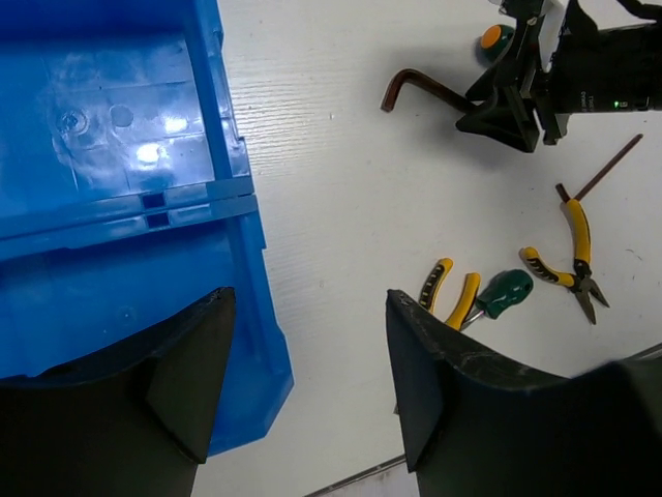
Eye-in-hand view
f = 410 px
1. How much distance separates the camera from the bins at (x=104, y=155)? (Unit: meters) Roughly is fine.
0.31 meters
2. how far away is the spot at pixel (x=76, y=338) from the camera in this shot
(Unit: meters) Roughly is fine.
0.31 meters
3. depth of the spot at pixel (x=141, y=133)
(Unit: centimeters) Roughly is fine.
31 centimeters
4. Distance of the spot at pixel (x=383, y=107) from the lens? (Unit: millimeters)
378 millimeters
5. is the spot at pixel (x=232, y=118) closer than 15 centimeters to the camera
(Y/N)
N
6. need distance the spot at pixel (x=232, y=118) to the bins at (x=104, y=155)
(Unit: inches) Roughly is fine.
4 inches
